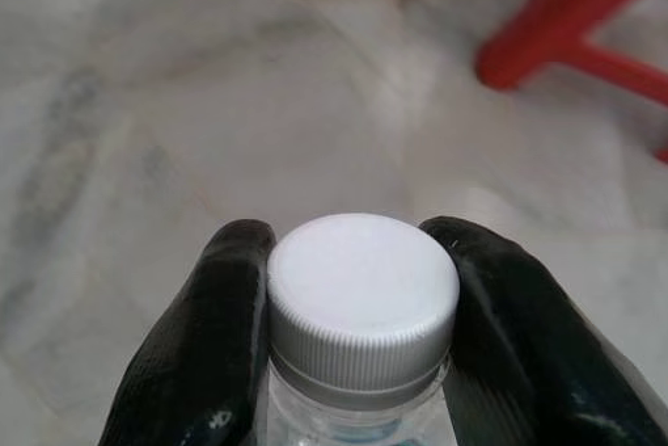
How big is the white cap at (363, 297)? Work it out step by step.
True size ~ 3.0 cm
Endpoints: (363, 214), (363, 408)
Size in the image = 408 - 214 = 194 px
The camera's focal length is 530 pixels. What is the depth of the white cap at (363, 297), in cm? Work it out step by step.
Depth = focal length * true size / size in the image = 530 * 3.0 / 194 = 8.2 cm
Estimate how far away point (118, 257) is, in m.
0.698
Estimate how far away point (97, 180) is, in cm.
73.6
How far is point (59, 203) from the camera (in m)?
0.718
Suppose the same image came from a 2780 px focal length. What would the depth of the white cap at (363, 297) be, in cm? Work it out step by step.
Depth = focal length * true size / size in the image = 2780 * 3.0 / 194 = 43.0 cm
